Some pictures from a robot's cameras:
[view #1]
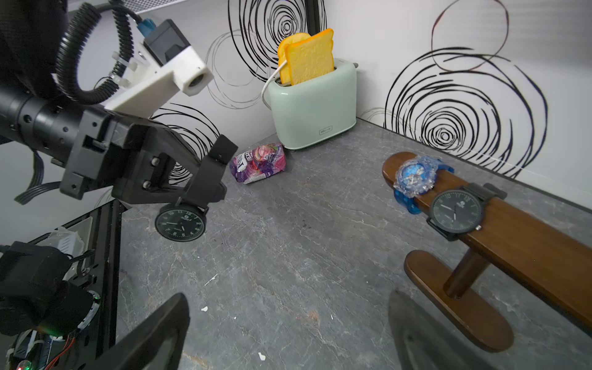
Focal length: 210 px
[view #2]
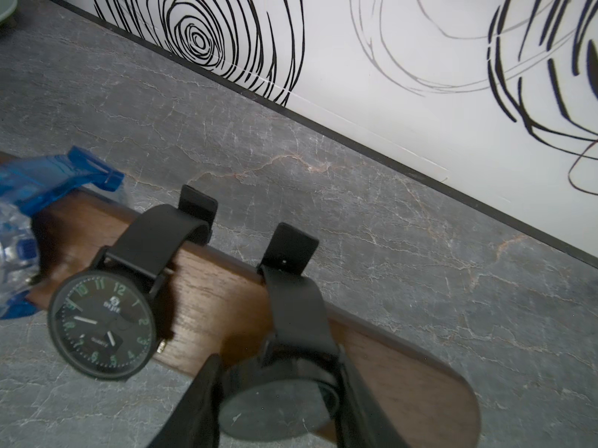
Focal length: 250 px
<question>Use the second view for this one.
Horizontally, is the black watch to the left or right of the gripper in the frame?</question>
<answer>left</answer>
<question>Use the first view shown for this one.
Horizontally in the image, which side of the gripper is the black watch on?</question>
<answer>right</answer>
